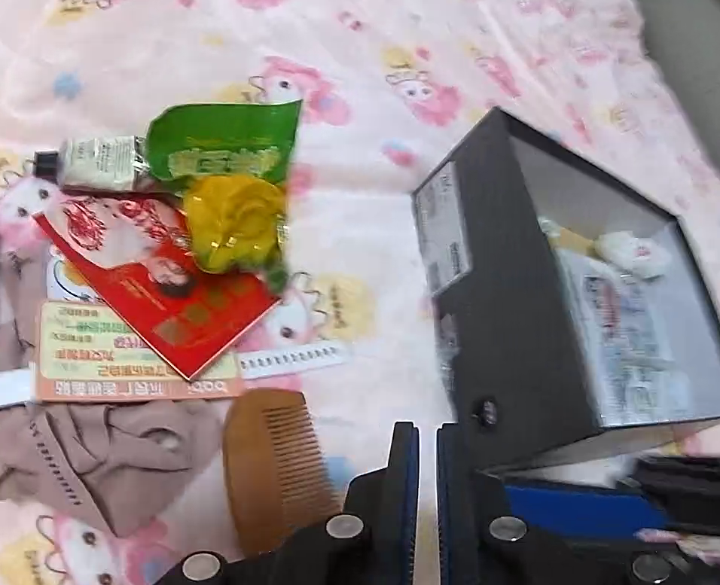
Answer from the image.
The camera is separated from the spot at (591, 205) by 38 cm.
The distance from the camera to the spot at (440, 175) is 35 cm.
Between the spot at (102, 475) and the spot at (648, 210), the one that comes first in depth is the spot at (102, 475).
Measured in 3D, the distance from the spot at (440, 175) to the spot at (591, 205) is 15 cm.
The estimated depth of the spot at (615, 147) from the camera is 58 cm.
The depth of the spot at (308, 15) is 39 cm.
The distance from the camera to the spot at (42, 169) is 22 cm.
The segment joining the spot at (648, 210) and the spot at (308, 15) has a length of 39 cm.
